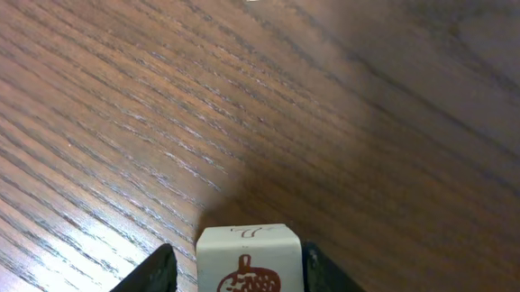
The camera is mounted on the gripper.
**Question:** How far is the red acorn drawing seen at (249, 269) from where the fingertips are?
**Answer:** 8 mm

